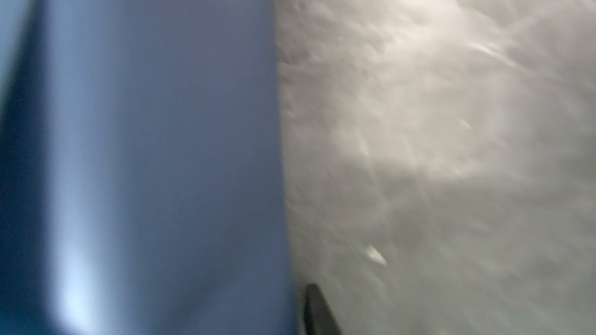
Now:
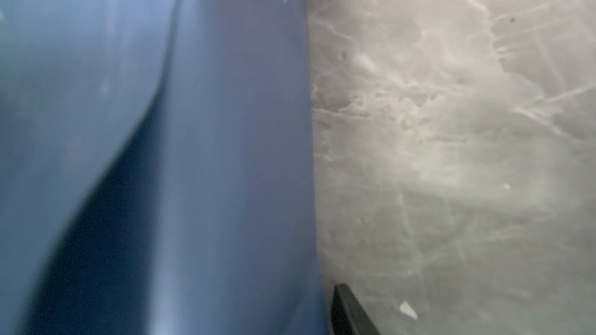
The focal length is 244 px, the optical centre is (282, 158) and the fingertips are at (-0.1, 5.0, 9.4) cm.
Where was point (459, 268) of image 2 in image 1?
[421, 209]
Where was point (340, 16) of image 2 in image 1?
out of view
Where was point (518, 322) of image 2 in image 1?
[477, 254]
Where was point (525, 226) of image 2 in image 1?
[482, 161]
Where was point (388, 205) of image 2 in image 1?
[352, 155]
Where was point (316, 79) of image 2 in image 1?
[277, 34]
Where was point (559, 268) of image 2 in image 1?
[514, 198]
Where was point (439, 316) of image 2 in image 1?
[405, 256]
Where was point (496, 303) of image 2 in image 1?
[457, 238]
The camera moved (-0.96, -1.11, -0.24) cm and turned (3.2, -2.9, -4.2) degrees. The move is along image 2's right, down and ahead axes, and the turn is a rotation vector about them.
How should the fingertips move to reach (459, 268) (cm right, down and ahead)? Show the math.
Same point in image 1: (421, 209)
Lens distortion: small, but non-square pixels can throw off triangulation
Depth by eye ≈ 8.6 cm
Right of the camera ≈ 6.2 cm
Down from the camera ≈ 3.6 cm
From the fingertips = (right, down, depth) - fingertips = (6.2, 3.6, 8.6) - (-0.1, 5.0, 9.4) = (6.3, -1.4, -0.8) cm
Between the fingers? no
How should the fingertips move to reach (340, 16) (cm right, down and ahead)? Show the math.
Same point in image 1: out of view, so can't triangulate
Depth by eye ≈ 10.6 cm
Right of the camera ≈ 2.5 cm
Down from the camera ≈ -5.8 cm
From the fingertips = (right, down, depth) - fingertips = (2.5, -5.8, 10.6) - (-0.1, 5.0, 9.4) = (2.6, -10.8, 1.2) cm
Between the fingers? no
